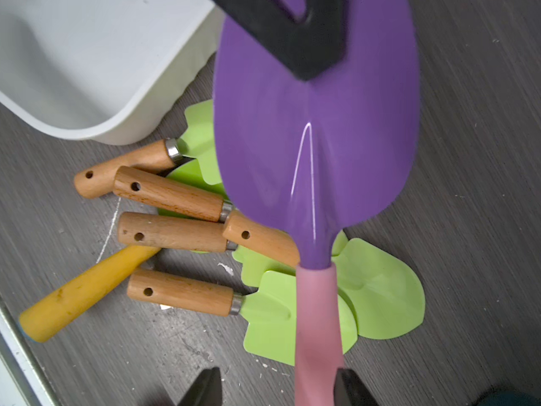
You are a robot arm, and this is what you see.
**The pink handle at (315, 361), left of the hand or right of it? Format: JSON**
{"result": "right"}

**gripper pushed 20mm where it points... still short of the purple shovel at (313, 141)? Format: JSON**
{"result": true}

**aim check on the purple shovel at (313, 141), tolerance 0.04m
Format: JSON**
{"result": false}

